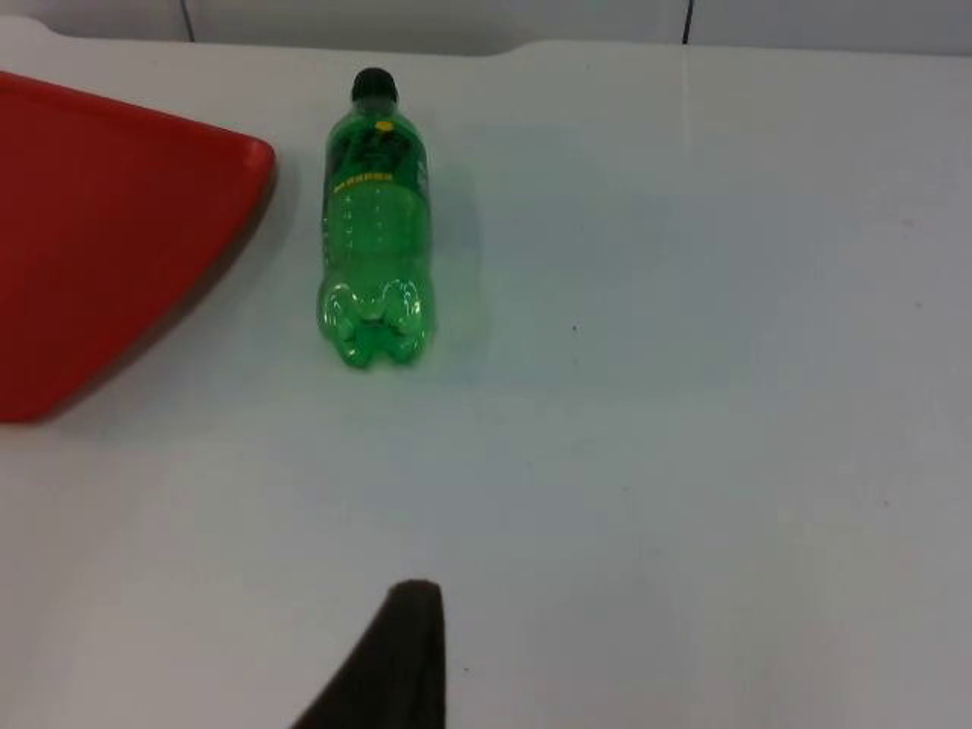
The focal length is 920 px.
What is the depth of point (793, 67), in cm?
70.8
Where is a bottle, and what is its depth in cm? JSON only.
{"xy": [375, 220], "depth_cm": 51.0}
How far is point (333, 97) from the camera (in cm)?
68.5
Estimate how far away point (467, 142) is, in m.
0.65
